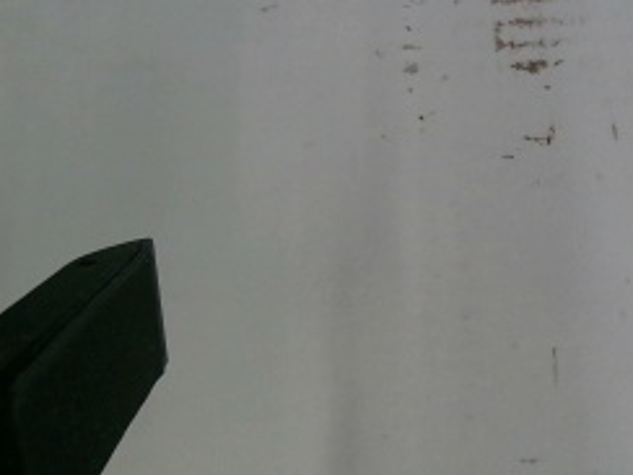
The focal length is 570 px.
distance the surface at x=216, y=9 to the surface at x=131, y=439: 18.1 cm
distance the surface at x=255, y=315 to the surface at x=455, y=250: 8.6 cm
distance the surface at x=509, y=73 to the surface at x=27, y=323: 22.6 cm
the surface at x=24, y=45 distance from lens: 24.6 cm
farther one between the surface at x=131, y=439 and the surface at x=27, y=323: The surface at x=131, y=439
